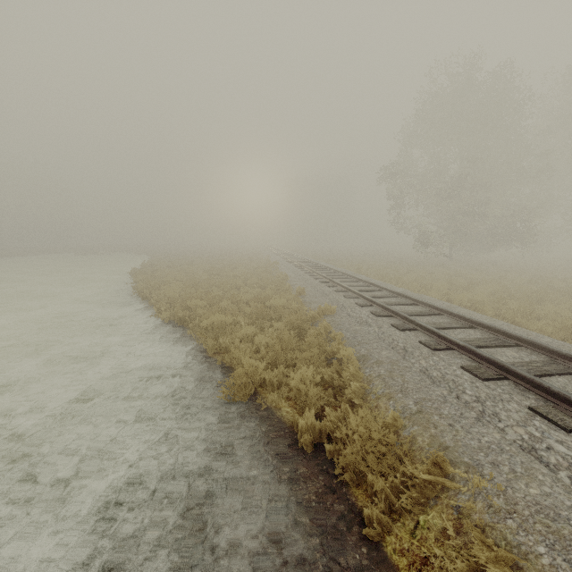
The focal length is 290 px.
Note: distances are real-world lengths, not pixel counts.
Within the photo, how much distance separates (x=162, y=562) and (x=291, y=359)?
3842 mm

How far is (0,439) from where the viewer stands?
455cm

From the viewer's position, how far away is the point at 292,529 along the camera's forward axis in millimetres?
2975

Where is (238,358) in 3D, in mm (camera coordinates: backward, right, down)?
(-6539, -1093, 1665)

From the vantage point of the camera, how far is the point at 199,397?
5434mm

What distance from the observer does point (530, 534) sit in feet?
7.81

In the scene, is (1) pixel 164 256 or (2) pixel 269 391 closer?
(2) pixel 269 391

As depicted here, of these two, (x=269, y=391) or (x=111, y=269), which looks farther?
(x=111, y=269)

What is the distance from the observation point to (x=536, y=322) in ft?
29.5

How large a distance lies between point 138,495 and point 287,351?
345 cm

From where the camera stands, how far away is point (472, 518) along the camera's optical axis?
265 centimetres

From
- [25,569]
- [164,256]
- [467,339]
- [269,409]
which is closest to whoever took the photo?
[25,569]

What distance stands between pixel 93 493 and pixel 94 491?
0.13 ft

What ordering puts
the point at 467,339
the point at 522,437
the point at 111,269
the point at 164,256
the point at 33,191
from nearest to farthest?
the point at 522,437, the point at 467,339, the point at 111,269, the point at 164,256, the point at 33,191

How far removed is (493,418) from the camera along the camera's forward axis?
149 inches

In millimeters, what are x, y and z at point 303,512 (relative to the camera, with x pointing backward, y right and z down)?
(-3139, 191, 2486)

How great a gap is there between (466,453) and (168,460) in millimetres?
3774

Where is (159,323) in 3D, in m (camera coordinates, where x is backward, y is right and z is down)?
(-9.87, -4.36, 1.28)

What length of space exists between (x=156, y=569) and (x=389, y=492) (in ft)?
7.78

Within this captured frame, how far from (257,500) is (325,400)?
1972 millimetres

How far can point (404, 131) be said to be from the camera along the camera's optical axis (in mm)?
30438

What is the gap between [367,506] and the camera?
298 cm
